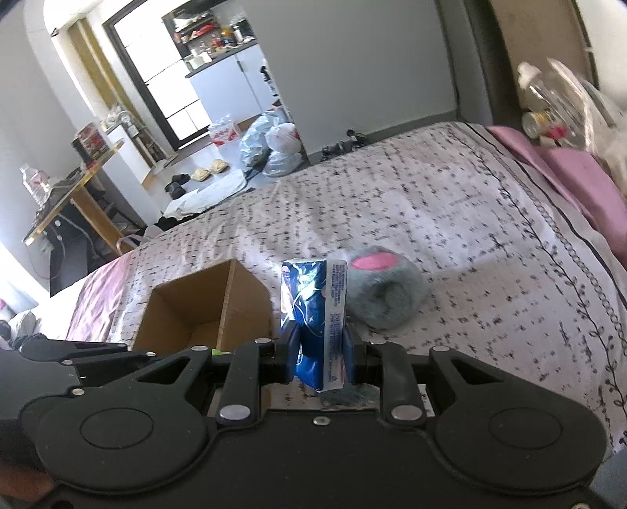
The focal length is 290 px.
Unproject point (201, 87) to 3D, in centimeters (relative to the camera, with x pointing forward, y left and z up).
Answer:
(217.9, 110.0, 156.4)

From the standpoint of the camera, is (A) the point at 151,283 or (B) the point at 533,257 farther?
(A) the point at 151,283

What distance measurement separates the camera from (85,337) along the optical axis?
0.550m

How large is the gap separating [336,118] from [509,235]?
133.6 cm

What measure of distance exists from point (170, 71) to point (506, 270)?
134.07 inches

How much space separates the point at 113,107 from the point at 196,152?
1.223m

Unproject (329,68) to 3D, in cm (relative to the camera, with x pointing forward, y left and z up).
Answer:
(124.7, -3.8, 95.4)

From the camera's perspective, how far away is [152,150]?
2.759 m

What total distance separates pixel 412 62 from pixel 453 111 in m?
0.396

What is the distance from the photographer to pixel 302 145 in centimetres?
156.6

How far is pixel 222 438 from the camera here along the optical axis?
0.156 ft

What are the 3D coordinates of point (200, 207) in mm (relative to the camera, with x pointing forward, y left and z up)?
(1720, 768, 322)

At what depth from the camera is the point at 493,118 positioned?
0.545 metres

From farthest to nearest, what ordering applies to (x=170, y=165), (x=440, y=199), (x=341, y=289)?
(x=170, y=165), (x=440, y=199), (x=341, y=289)

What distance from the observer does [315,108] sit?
139.7 cm

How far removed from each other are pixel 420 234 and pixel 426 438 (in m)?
0.387

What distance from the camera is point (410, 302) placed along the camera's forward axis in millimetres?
303

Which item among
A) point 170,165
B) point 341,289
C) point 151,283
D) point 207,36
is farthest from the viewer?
point 170,165

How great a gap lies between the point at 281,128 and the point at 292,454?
1643 millimetres

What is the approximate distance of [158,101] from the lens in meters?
2.542

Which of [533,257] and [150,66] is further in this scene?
[150,66]

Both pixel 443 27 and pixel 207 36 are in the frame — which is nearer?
pixel 443 27

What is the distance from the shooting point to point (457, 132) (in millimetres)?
528
